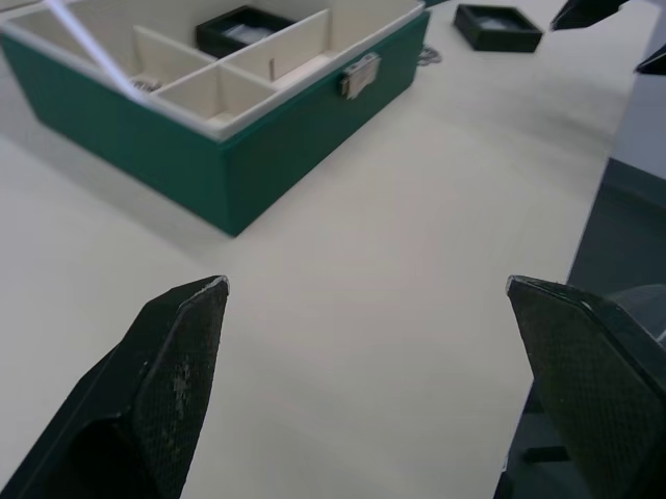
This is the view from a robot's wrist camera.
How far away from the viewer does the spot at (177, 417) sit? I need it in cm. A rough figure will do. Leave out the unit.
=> 7
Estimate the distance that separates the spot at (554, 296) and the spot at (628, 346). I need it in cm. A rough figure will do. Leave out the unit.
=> 2
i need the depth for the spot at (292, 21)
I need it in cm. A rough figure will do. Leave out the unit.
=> 36
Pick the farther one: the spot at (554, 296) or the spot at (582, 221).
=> spot at (582, 221)
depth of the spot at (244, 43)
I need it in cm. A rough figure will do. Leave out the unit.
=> 33
